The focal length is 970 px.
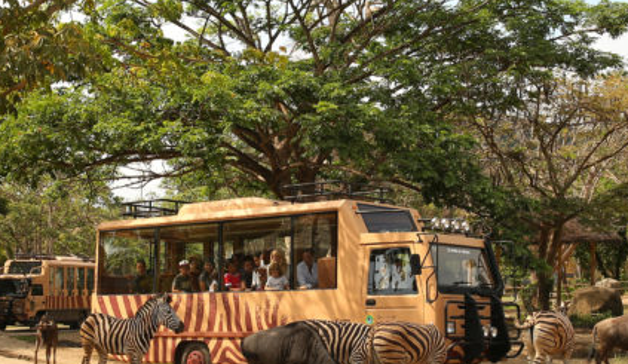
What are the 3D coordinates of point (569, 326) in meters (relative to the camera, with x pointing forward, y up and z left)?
(14.38, -2.14, -3.79)

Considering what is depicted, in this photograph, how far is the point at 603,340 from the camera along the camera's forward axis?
1564 centimetres

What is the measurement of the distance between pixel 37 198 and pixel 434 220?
3614 cm

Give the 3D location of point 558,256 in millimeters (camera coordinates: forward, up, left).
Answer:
(30629, -2354, -7763)

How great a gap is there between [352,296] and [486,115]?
1078 cm

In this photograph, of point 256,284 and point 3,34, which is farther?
point 256,284

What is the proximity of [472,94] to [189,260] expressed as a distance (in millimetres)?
9529

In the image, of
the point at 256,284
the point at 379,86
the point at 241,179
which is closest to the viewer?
the point at 256,284

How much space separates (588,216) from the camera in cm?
2672

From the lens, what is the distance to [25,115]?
20.3 metres

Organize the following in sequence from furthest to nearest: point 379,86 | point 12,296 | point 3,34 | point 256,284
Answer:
point 12,296
point 379,86
point 256,284
point 3,34

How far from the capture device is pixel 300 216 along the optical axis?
1519 cm

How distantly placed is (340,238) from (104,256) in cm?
538

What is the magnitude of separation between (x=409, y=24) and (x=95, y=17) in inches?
325

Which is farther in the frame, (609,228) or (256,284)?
(609,228)

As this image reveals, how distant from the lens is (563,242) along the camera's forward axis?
116 feet

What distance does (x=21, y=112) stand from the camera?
19.9m

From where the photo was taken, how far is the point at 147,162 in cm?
2287

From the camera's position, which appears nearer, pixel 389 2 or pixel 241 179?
pixel 389 2

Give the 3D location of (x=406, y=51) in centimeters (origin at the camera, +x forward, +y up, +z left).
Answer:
(2287, 309, -218)

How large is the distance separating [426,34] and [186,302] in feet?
30.4

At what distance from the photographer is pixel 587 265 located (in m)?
54.4

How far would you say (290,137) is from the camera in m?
22.2
